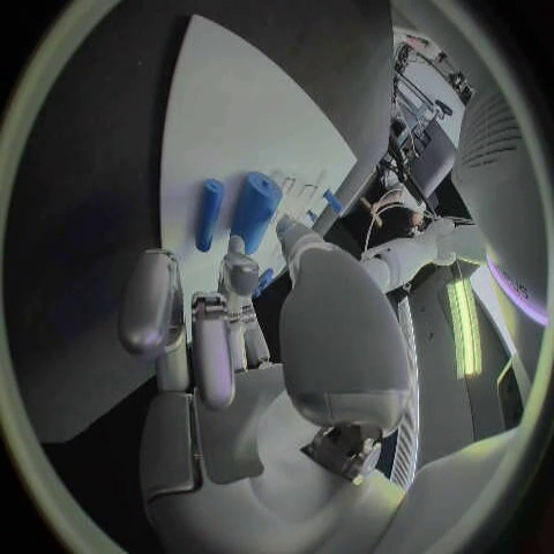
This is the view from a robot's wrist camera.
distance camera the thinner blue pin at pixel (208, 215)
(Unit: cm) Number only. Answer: 10.1
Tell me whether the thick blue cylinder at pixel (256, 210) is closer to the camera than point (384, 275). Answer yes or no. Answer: Yes.
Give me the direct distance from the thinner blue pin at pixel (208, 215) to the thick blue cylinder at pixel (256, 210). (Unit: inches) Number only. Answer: 1.6
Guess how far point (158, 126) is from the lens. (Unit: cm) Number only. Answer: 5.2
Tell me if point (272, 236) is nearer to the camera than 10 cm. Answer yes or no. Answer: No.
